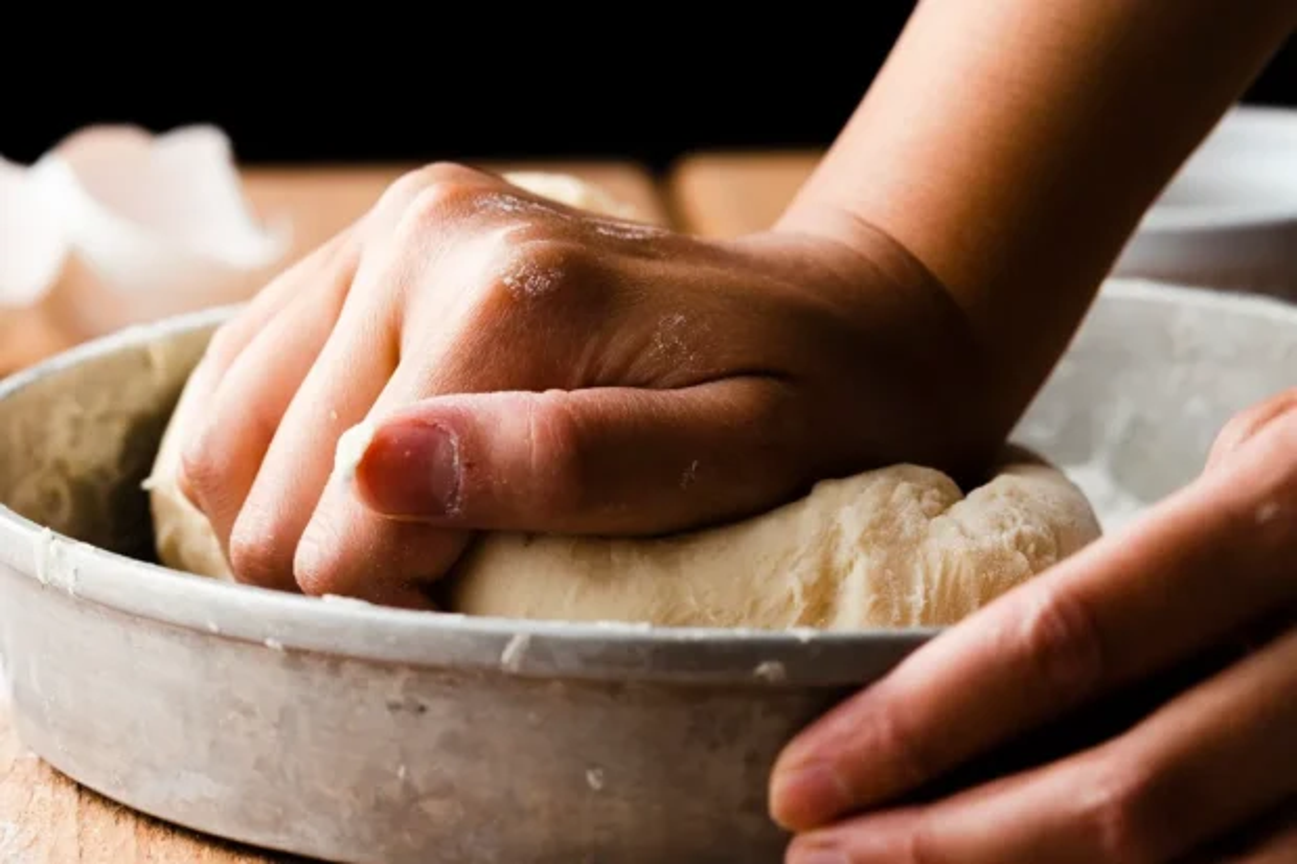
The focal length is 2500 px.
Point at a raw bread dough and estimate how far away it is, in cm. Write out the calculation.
Position in the image: (752, 559)
Opposite edges: (157, 526), (1086, 542)
Apparent size = √((1086 − 157)² + (542 − 526)²) = 929 px
Real size ≈ 18.0 cm
Distance = focal length × real size ÷ apparent size = 2500 × 18.0 ÷ 929 = 48.4 cm
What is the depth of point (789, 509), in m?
0.49
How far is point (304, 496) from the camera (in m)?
0.50
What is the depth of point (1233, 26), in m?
0.55
